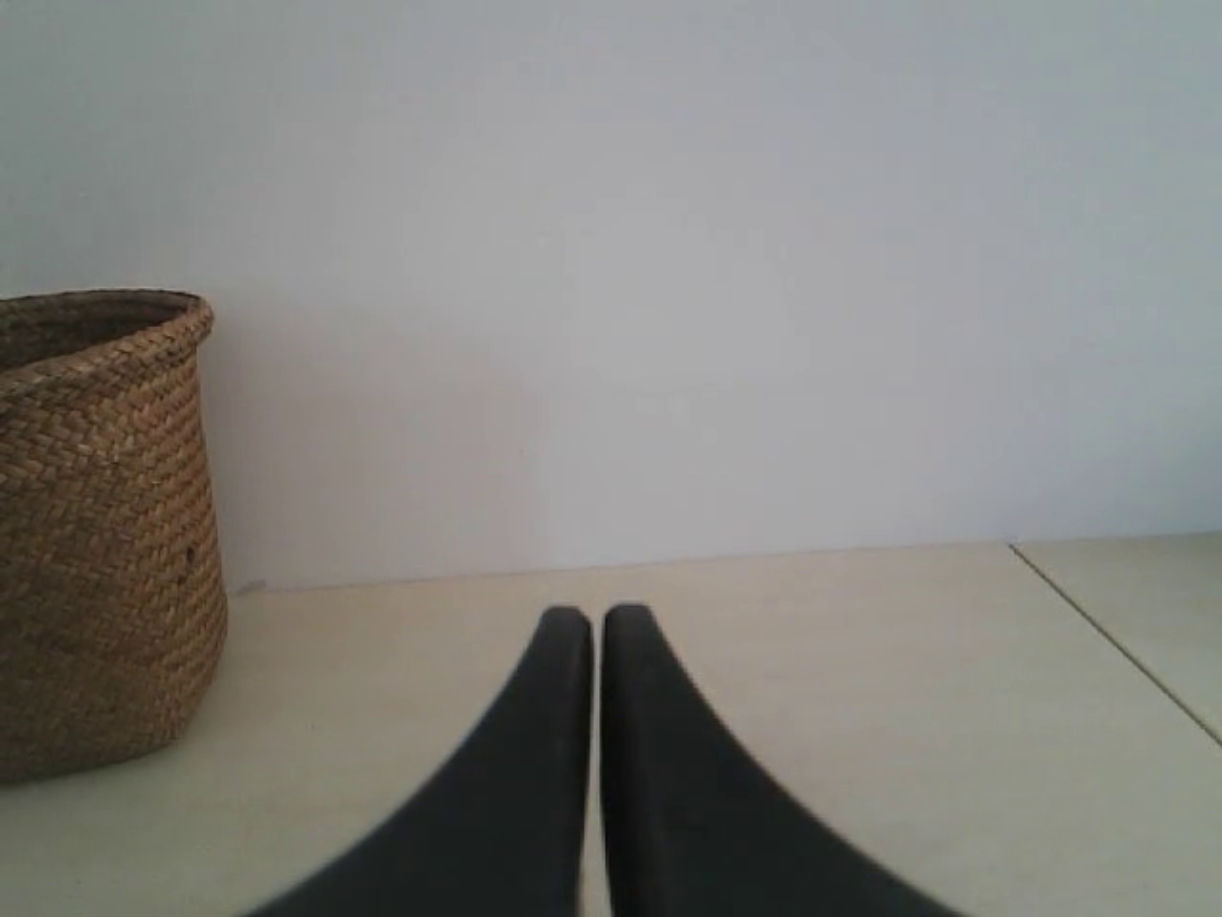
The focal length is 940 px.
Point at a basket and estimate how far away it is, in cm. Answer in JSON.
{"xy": [94, 528], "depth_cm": 47.5}
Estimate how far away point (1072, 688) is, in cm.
57.0
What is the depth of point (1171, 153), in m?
0.64
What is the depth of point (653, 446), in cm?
69.5
